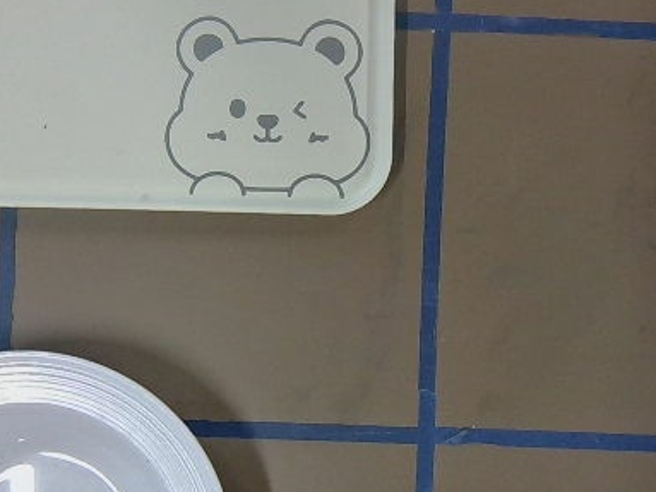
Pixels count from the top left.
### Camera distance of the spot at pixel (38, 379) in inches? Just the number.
17.2

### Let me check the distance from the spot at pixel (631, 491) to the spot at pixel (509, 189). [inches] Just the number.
7.5

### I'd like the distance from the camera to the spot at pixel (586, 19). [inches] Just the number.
18.3

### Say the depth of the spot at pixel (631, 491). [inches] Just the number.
17.7

